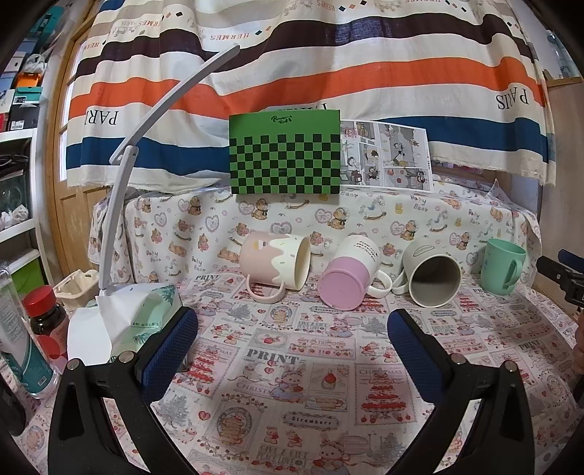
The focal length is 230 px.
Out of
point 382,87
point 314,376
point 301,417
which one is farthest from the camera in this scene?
point 382,87

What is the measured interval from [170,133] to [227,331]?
372 millimetres

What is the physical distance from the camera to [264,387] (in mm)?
171

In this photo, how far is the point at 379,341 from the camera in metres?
0.23

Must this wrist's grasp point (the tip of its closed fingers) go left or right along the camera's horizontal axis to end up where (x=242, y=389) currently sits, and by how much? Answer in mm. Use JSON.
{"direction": "left", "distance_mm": 43}

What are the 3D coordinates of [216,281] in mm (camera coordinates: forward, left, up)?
(367, 127, -63)

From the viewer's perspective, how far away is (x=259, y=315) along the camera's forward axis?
280mm

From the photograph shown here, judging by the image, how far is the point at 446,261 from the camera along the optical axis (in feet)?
0.94

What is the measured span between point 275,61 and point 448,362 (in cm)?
46.2

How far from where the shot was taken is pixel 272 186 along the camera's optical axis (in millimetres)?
341

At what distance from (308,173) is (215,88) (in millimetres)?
270

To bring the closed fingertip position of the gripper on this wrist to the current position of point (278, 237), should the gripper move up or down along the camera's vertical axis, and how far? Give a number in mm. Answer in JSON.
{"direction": "up", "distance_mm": 44}

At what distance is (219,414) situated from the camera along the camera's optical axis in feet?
0.45

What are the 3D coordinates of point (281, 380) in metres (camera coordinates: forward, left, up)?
(0.180, 0.009, -0.125)

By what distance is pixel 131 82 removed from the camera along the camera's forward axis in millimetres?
294

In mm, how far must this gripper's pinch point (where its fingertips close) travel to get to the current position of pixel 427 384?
89

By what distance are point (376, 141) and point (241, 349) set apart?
456mm

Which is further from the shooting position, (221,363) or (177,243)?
(177,243)

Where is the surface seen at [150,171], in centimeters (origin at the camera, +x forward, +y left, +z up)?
(35.9, 27.2, 14.1)

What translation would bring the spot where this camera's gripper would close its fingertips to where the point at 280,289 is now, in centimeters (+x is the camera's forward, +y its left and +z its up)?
(17.3, 1.4, -2.7)

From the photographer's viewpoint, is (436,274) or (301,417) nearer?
(301,417)

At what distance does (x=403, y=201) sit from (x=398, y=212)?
0.02 m

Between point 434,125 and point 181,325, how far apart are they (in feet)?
1.87

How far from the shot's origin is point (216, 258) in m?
0.41

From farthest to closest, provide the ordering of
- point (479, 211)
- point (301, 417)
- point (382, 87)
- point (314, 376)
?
1. point (382, 87)
2. point (479, 211)
3. point (314, 376)
4. point (301, 417)

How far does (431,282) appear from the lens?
12.80 inches

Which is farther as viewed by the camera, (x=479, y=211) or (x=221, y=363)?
(x=479, y=211)
